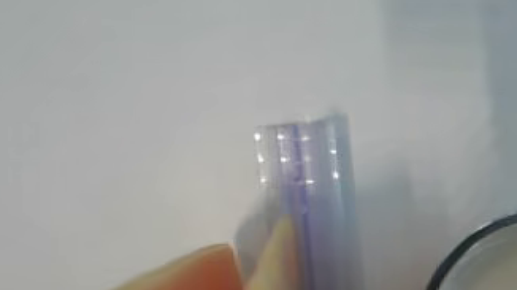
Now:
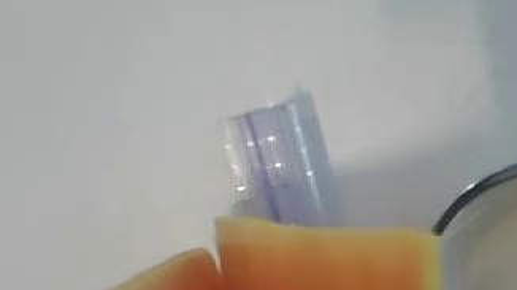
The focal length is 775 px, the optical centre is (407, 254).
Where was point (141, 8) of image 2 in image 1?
[205, 17]
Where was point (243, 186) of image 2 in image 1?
[270, 192]
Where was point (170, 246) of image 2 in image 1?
[192, 237]
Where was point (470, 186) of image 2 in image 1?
[477, 222]
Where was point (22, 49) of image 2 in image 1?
[86, 36]
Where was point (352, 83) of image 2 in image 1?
[386, 114]
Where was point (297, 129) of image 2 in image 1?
[329, 148]
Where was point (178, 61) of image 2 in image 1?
[230, 70]
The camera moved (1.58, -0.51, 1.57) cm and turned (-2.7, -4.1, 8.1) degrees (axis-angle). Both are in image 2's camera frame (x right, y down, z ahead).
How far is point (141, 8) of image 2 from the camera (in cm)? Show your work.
Match in image 1: (205, 17)
Lens distortion: small
With the camera's turn undone = (205, 17) rotated by (2.7, 4.1, -8.1) degrees = (227, 8)
Disparity in x = 227 - 141 = 86 px
Pixels from centre = 227 - 407 = -180 px
Depth = (focal length · move right - pixels from centre · move ahead) / disparity = (775 · 1.58 - (-180) · 1.57) / 86 = (1224.5 - (-282.6)) / 86 = 1507.1 / 86 = 17.5 cm
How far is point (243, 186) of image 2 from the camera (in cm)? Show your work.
Match in image 1: (270, 192)
Lens distortion: small
With the camera's turn undone = (270, 192) rotated by (2.7, 4.1, -8.1) degrees = (316, 172)
Disparity in x = 316 - 243 = 73 px
Pixels from centre = 316 - 407 = -91 px
Depth = (focal length · move right - pixels from centre · move ahead) / disparity = (775 · 1.58 - (-91) · 1.57) / 73 = (1224.5 - (-142.87)) / 73 = 1367.37 / 73 = 18.7 cm
